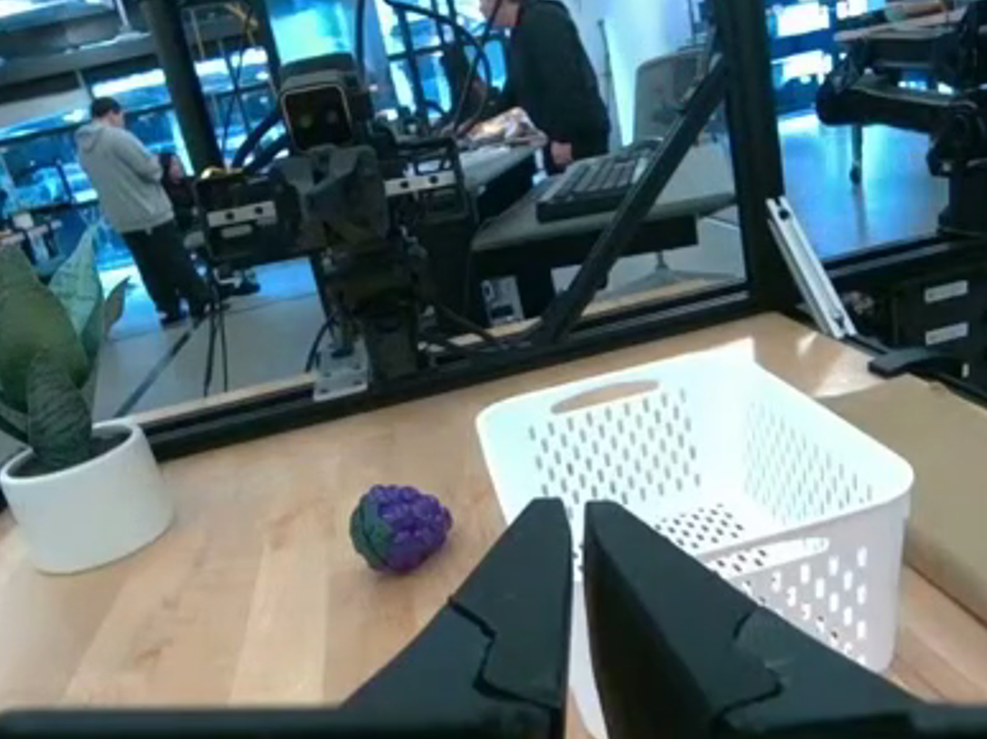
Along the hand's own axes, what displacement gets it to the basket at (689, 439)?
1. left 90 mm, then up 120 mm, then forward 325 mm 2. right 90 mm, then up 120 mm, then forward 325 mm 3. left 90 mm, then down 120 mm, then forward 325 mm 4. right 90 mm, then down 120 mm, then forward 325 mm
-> 4. right 90 mm, then down 120 mm, then forward 325 mm
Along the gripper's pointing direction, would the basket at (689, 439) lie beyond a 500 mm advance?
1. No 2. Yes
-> 1. No
